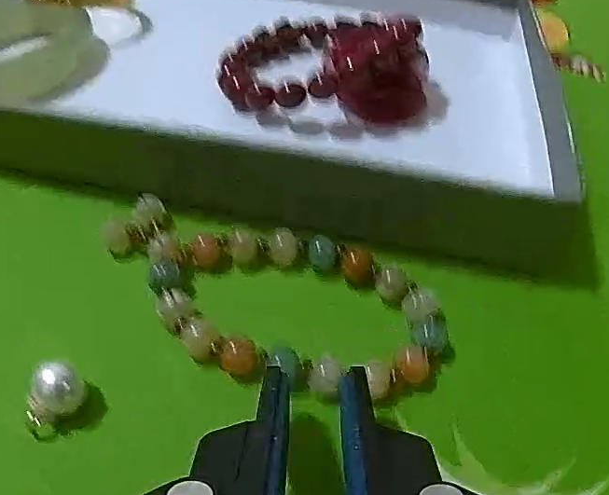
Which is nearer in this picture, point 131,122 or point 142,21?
point 131,122

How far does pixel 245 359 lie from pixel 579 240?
0.402ft

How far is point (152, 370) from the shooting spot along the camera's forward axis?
5.61 inches

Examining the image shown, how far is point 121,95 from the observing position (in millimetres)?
223

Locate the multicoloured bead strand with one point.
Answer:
(280,303)

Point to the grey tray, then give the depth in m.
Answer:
[214, 182], 0.171 m

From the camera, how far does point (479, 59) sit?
0.264m

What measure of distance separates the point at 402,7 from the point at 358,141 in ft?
0.390

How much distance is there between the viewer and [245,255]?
168mm

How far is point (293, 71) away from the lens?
241mm

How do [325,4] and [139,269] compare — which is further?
[325,4]

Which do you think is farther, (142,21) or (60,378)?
(142,21)

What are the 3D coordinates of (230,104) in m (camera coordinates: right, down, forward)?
(-0.029, -0.056, 0.221)

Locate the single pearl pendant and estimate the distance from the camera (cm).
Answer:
(55, 387), 12.6 cm

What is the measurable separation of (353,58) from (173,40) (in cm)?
10.4

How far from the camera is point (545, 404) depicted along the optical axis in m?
0.141

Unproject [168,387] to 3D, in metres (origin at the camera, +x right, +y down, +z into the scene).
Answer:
(-0.034, 0.035, 0.140)

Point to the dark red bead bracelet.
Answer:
(327,68)

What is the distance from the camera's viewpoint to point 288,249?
170mm

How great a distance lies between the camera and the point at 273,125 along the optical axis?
213 millimetres

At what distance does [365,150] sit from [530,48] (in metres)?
0.104
